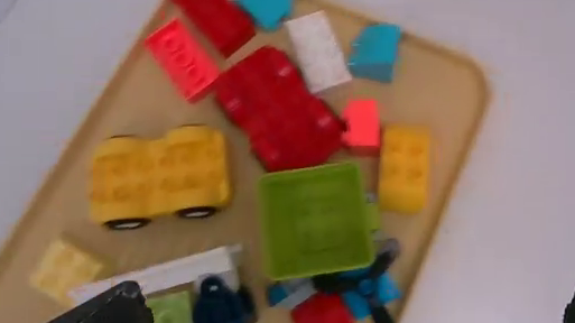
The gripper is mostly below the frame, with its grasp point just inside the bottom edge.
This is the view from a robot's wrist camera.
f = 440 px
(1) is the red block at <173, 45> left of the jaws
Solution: yes
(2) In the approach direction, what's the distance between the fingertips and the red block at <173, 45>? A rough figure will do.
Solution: 26 centimeters
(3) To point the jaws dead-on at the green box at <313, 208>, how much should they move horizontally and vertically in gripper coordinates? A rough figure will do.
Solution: 3 centimeters left, then 9 centimeters down
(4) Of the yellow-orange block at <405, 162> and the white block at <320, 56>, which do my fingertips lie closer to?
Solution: the yellow-orange block
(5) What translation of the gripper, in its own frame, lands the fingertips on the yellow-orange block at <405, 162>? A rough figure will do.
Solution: 3 centimeters right, then 7 centimeters down, then 20 centimeters forward
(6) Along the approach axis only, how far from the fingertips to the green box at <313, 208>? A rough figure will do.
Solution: 17 centimeters
